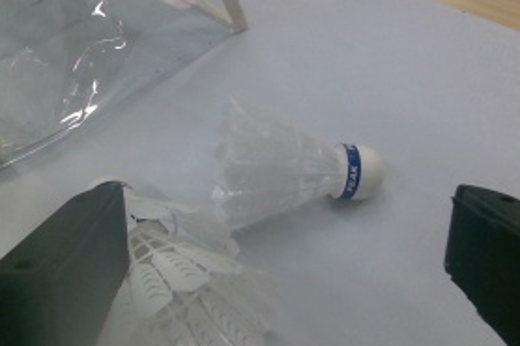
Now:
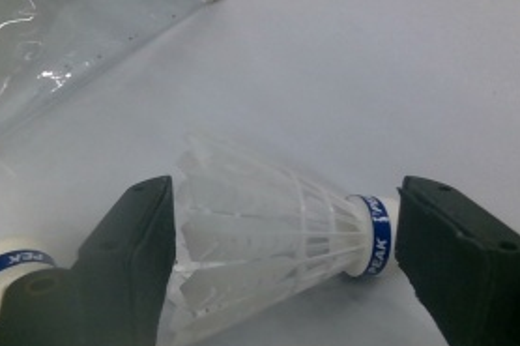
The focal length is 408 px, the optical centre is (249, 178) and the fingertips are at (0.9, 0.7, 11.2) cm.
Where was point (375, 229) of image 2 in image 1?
[349, 162]
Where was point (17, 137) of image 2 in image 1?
[103, 124]
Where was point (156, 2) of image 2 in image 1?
[196, 34]
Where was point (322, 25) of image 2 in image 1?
[321, 44]
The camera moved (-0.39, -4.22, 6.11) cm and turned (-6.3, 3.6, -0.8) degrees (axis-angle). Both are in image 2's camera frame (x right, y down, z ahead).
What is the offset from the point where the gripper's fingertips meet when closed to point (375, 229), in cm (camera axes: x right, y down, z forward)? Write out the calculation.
In image 1: (349, 162)
Lens distortion: small
Without the rotation = (349, 162) rotated by (6.3, -3.6, 0.8) degrees = (324, 118)
Parallax in y = 118 - 229 = -111 px
Pixels from centre = 118 - 178 = -60 px
Depth = (focal length · move down - pixels from centre · move ahead) / parallax = (408 · (-4.22) - (-60) · 6.11) / (-111) = (-1721.76 - (-366.6)) / (-111) = -1355.16 / (-111) = 12.2 cm
Right of the camera = (x - centre x) · depth / focal length = (375 - 249) · 12.2 / 408 = 3.8 cm
Down from the camera = (y - centre y) · depth / focal length = (229 - 178) · 12.2 / 408 = 1.5 cm
From the fingertips = (right, down, depth) - fingertips = (3.8, 1.5, 12.2) - (0.9, 0.7, 11.2) = (2.9, 0.8, 1.0) cm
Between the fingers? maybe
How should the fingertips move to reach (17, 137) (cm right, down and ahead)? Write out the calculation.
In image 1: (103, 124)
Lens distortion: small
Without the rotation = (103, 124) rotated by (6.3, -3.6, 0.8) degrees = (71, 73)
Parallax in y = 73 - 137 = -64 px
Pixels from centre = 73 - 178 = -105 px
Depth = (focal length · move down - pixels from centre · move ahead) / parallax = (408 · (-4.22) - (-105) · 6.11) / (-64) = (-1721.76 - (-641.55)) / (-64) = -1080.21 / (-64) = 16.9 cm
Right of the camera = (x - centre x) · depth / focal length = (17 - 249) · 16.9 / 408 = -9.6 cm
Down from the camera = (y - centre y) · depth / focal length = (137 - 178) · 16.9 / 408 = -1.7 cm
From the fingertips = (right, down, depth) - fingertips = (-9.6, -1.7, 16.9) - (0.9, 0.7, 11.2) = (-10.5, -2.4, 5.7) cm
Between the fingers? no
